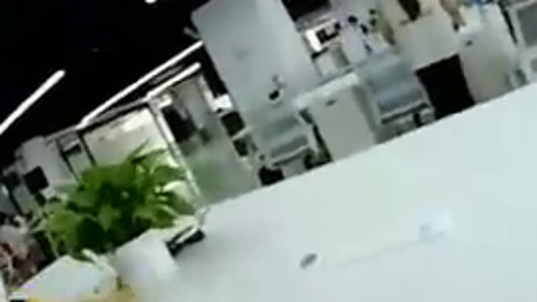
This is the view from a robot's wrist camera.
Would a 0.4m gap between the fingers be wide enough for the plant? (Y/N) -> Y
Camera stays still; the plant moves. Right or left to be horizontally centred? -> right
